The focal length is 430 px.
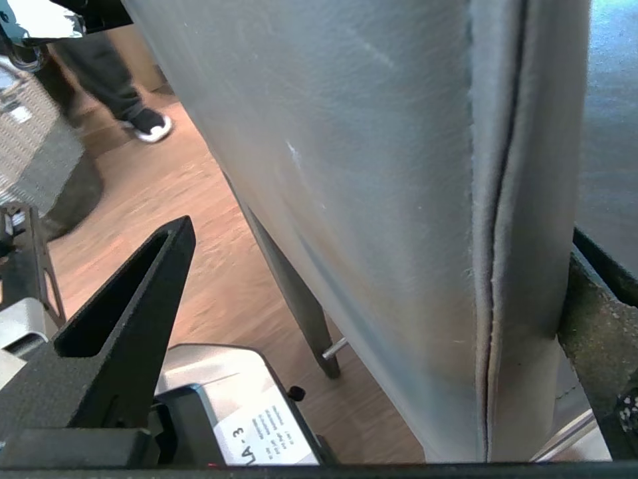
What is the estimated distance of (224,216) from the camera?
1.199 meters

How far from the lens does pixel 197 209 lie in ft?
4.099

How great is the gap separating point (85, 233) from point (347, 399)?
3.205 feet

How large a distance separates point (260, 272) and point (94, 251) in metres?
0.551

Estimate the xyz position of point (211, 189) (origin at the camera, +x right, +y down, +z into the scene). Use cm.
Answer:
(-32.2, -15.3, 129.3)

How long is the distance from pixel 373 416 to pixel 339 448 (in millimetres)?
81

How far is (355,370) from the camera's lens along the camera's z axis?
826mm

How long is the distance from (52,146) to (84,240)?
295 mm

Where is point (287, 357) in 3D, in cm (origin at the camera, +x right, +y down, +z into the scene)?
(-6.4, 24.4, 88.2)

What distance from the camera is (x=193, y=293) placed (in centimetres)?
105.2

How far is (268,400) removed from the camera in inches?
22.94

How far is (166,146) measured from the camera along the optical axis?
5.016 feet

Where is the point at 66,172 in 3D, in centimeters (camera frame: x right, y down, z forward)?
(-69.8, -18.5, 118.1)

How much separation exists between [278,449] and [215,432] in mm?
93

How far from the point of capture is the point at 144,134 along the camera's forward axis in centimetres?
161.2

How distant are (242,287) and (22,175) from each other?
62.1 centimetres

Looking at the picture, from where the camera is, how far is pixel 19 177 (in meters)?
1.058

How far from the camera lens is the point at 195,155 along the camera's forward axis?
1.437 metres
